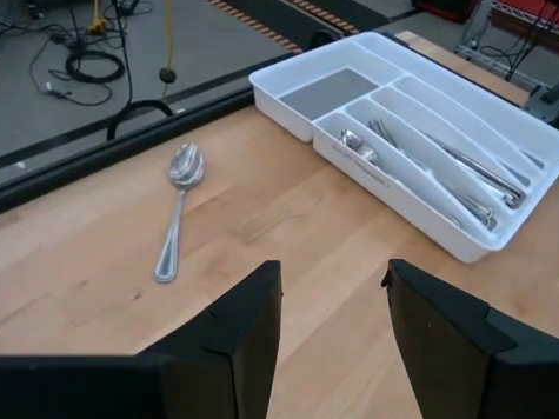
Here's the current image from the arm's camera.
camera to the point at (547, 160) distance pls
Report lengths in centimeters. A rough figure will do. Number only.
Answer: 54
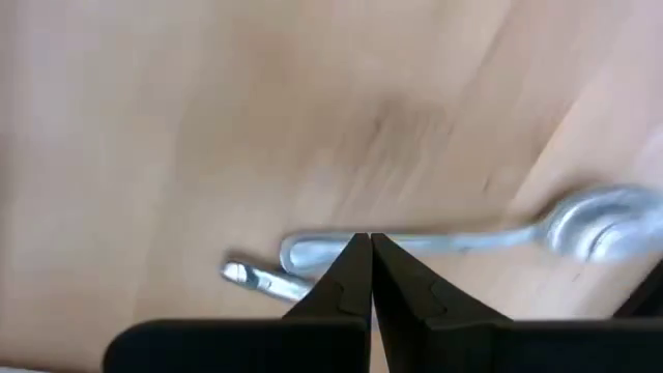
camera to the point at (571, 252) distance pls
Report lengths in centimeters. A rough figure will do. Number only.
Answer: 16
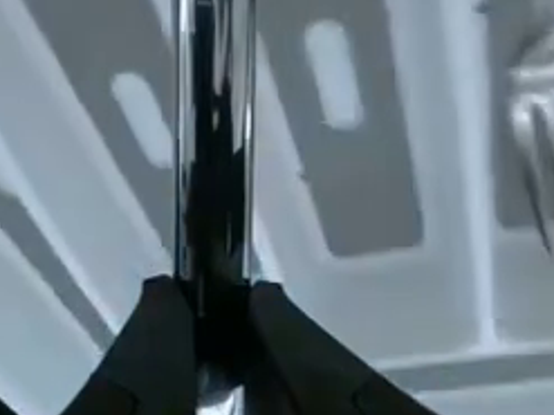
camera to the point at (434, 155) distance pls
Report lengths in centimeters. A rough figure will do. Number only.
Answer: 22
